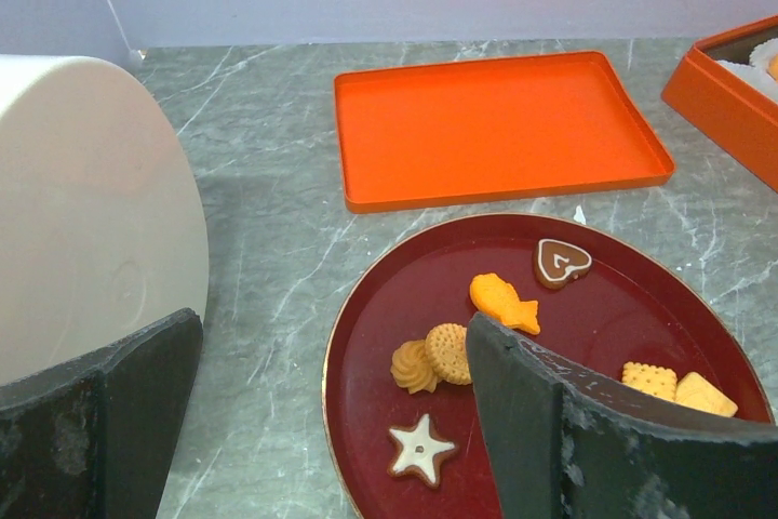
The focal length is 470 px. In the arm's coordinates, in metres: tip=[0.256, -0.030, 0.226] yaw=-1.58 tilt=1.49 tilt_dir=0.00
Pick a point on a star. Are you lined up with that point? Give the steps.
Star: at (424, 449)
Going straight down, the gripper lands at: (351, 458)
Error right in the picture ≈ 0.050 m
Error up in the picture ≈ 0.004 m
Picture right, in the arm's axes = (cos(yaw), sin(yaw)) = (cos(-1.58), sin(-1.58)) = (-0.009, -1.000)
Picture up, in the arm's axes = (-sin(yaw), cos(yaw)) = (1.000, -0.009)
Move = error right × picture right + error up × picture up = 0.050 × (-0.009, -1.000) + 0.004 × (1.000, -0.009) = (0.004, -0.050) m
Goal = tip + move = (0.256, -0.030) + (0.004, -0.050) = (0.260, -0.080) m
Length of the move = √(0.004² + (-0.050)²) = 0.050 m
Lined up (within 0.02 m)? 0.050 ≥ 0.02, so no
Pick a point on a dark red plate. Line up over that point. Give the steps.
Dark red plate: at (627, 314)
Going straight down, the gripper lands at: (351, 458)
Error right in the picture ≈ 0.222 m
Error up in the picture ≈ 0.111 m
Picture right, in the arm's axes = (cos(yaw), sin(yaw)) = (cos(-1.58), sin(-1.58)) = (-0.009, -1.000)
Picture up, in the arm's axes = (-sin(yaw), cos(yaw)) = (1.000, -0.009)
Move = error right × picture right + error up × picture up = 0.222 × (-0.009, -1.000) + 0.111 × (1.000, -0.009) = (0.109, -0.223) m
Goal = tip + move = (0.256, -0.030) + (0.109, -0.223) = (0.365, -0.253) m
Length of the move = √(0.109² + (-0.223)²) = 0.248 m
Already lined up (within 0.02 m)? 0.248 ≥ 0.02, so no
